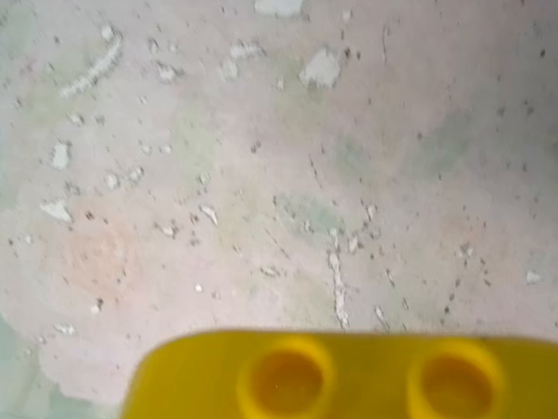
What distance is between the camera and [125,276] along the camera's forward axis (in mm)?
272

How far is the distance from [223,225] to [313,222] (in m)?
0.043

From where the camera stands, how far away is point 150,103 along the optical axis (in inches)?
10.43

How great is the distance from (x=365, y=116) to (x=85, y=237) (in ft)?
0.482

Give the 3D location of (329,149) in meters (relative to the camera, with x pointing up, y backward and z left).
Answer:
(0.025, -0.244, -0.025)

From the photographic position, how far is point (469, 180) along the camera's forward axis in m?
0.228

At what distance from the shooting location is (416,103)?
0.763 ft

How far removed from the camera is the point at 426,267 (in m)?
0.234

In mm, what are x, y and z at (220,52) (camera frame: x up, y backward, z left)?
(68, -255, 25)

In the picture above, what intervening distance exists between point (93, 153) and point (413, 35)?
16.1 centimetres

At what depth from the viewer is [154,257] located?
268mm

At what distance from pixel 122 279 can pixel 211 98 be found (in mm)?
93

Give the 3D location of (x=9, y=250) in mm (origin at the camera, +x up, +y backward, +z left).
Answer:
(-20, -287, 130)

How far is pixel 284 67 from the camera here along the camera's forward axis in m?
0.248

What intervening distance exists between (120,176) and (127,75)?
0.148 feet

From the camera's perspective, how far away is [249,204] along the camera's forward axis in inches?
10.02

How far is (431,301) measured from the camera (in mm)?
234

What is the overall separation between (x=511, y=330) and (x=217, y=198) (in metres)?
0.147
